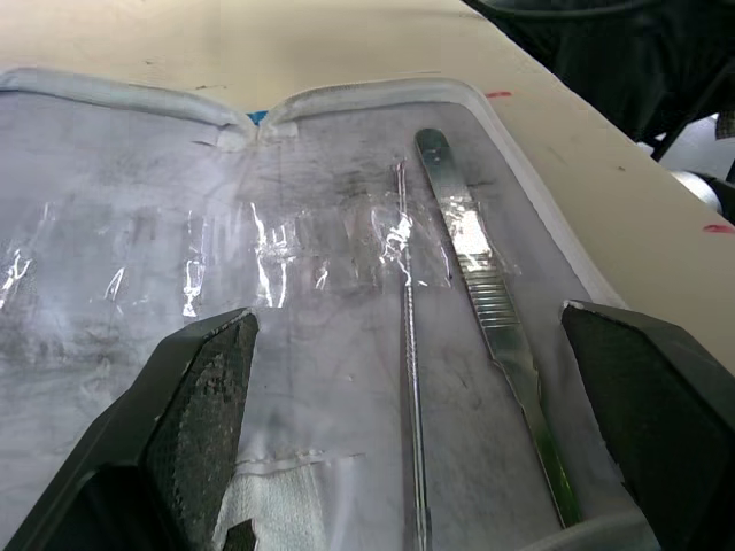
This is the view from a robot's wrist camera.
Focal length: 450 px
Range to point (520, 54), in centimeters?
Point (520, 54) has a depth from the camera of 21.6 cm.
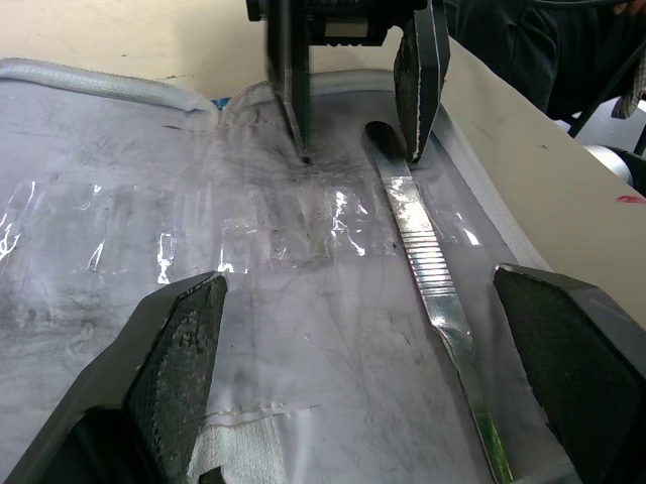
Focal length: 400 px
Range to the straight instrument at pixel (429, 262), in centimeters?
The straight instrument at pixel (429, 262) has a depth from the camera of 10.8 cm.
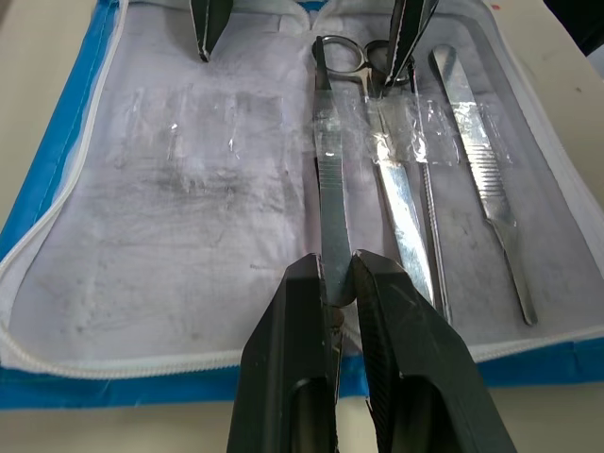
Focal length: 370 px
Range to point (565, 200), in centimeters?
Point (565, 200) has a depth from the camera of 12.7 cm.
